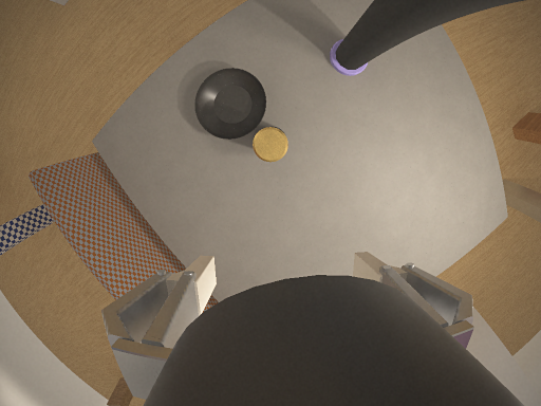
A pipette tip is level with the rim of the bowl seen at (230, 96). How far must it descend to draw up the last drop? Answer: 3.4 centimetres
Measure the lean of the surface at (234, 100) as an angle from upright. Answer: 90°
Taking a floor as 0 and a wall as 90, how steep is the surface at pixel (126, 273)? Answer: 90°
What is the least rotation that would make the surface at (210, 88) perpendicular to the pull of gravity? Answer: 42°
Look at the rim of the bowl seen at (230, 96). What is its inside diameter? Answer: 15.9 centimetres
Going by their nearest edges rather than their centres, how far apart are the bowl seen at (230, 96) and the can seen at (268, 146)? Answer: 1.3 centimetres
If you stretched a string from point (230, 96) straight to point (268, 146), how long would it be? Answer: 18.3 centimetres
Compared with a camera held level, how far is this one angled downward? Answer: 71°
